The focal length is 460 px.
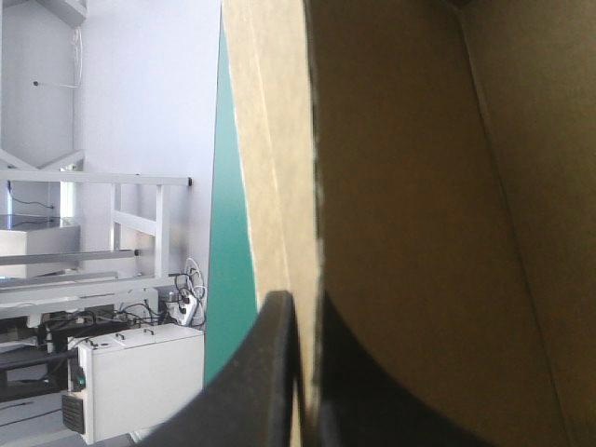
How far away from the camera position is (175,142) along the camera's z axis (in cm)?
267.6

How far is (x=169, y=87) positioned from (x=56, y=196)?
6.514ft

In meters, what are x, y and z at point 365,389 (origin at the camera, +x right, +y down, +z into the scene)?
(0.011, 0.030, 0.073)

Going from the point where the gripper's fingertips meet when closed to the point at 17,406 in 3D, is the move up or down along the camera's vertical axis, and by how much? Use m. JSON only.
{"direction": "down", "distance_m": 1.083}

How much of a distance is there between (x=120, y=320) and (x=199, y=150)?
1.09m

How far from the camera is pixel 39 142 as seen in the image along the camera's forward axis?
12.271 feet

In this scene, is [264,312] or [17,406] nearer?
[264,312]

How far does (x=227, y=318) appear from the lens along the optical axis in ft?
1.72

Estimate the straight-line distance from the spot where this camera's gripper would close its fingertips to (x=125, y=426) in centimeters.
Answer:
240.6

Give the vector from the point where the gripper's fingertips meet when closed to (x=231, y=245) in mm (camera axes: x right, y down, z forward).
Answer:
(-73, 19, 399)

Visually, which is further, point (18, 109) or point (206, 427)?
point (18, 109)

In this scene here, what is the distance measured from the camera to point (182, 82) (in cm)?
261.5

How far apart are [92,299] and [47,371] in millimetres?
418

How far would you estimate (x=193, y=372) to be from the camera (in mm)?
2355

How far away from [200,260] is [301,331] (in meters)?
2.40

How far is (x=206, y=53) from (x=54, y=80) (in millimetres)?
2097

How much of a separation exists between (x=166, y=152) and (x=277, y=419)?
283.3cm

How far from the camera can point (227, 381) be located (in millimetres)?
76

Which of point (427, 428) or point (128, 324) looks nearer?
point (427, 428)

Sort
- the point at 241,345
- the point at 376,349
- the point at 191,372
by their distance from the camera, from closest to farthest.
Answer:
the point at 241,345, the point at 376,349, the point at 191,372

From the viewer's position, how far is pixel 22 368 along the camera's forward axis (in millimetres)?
2309

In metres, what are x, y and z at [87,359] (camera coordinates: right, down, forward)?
(-0.936, 0.720, 2.101)

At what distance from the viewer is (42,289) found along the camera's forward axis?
8.168 ft

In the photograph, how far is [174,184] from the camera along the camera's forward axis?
261.5cm

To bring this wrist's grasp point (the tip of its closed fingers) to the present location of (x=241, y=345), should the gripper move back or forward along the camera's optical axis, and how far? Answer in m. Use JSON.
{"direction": "back", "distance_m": 0.032}

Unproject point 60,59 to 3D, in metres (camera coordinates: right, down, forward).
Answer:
(-1.938, -1.179, 3.867)

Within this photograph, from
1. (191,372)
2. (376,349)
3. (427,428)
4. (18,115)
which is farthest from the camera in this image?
(18,115)
